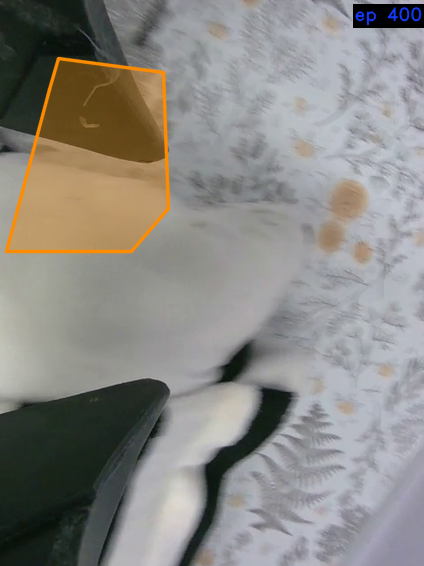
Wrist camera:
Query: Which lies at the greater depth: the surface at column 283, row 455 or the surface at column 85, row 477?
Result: The surface at column 283, row 455 sits farther back.
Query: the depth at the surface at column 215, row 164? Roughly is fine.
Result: It's 352 mm away.
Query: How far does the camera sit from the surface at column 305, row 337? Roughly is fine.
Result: Estimated at 395 mm.
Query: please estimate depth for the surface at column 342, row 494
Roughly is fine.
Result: Estimated at 435 mm.
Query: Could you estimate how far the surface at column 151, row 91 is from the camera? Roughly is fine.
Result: It's about 332 mm away.
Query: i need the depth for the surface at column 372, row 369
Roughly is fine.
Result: About 414 mm from the camera.
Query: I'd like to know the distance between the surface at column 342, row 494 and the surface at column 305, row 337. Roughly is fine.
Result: I'd say 193 mm.
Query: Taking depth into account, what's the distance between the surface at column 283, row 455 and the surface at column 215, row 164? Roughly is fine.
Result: Best guess: 311 mm.
